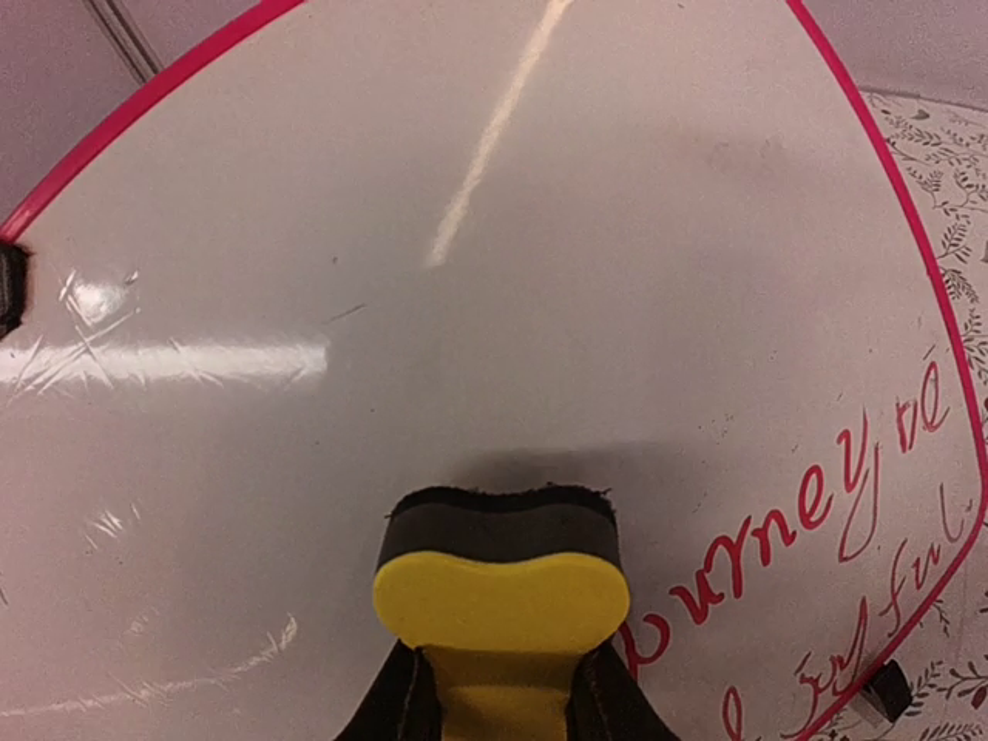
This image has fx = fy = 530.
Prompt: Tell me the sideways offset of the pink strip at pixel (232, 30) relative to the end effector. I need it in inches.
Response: Maybe 2.3 in to the left.

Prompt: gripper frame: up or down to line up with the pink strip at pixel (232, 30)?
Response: It's up in the gripper's frame.

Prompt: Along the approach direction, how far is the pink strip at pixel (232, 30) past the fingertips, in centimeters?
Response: Close to 4.7 cm.

